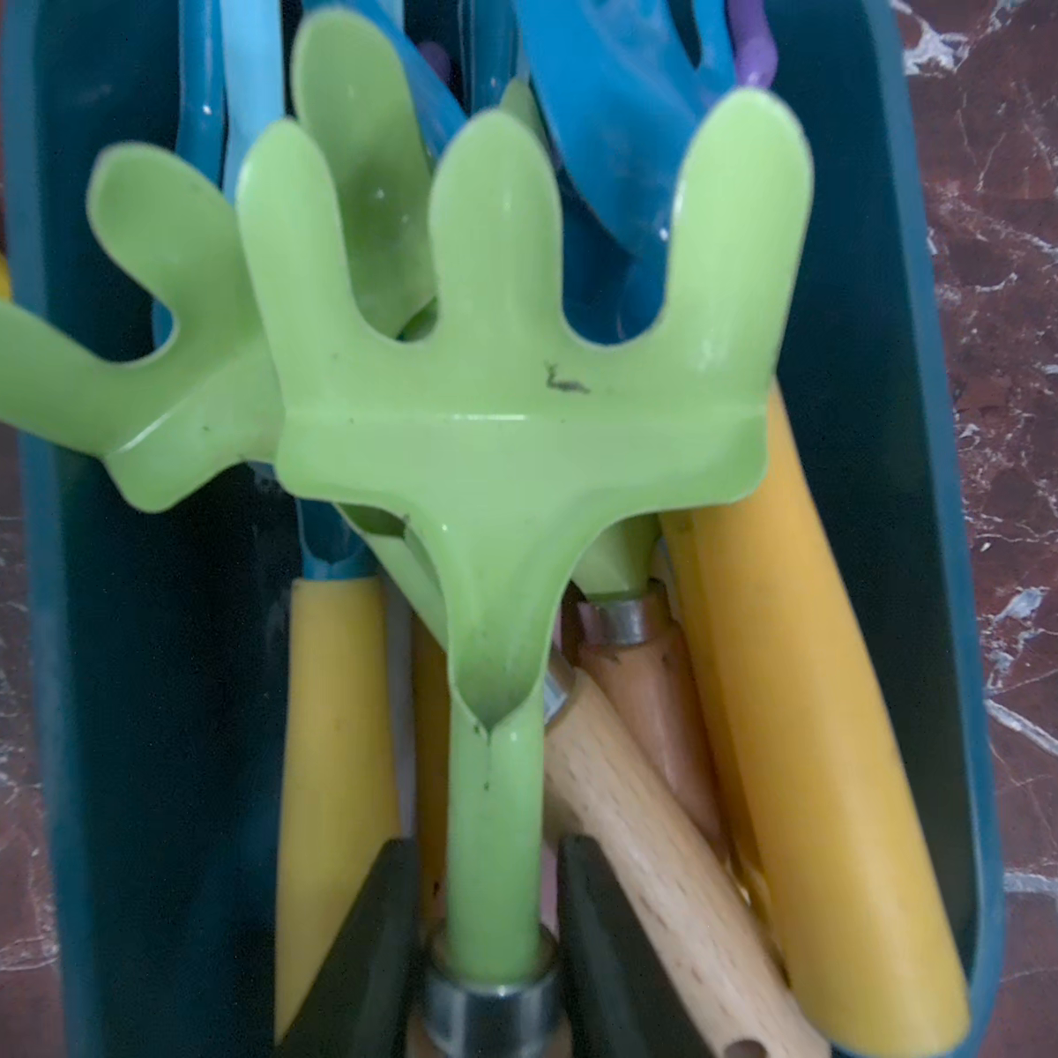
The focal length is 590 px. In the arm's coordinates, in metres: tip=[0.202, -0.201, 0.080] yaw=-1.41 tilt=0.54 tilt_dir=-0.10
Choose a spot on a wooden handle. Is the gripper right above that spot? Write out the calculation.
Wooden handle: at (607, 799)
Spot straight below the gripper: (487, 862)
Error right in the picture ~ 0.020 m
Error up in the picture ~ 0.010 m
Picture right, in the arm's axes = (cos(yaw), sin(yaw)) = (cos(-1.41), sin(-1.41)) = (0.160, -0.987)
Picture up, in the arm's axes = (-sin(yaw), cos(yaw)) = (0.987, 0.160)
Move = error right * picture right + error up * picture up = 0.020 * (0.160, -0.987) + 0.010 * (0.987, 0.160) = (0.013, -0.018) m
Target = tip + move = (0.202, -0.201) + (0.013, -0.018) = (0.215, -0.219) m
Length of the move = sqrt(0.013**2 + (-0.018)**2) = 0.022 m
Lined up (within 0.02 m)? 0.022 >= 0.02, so no
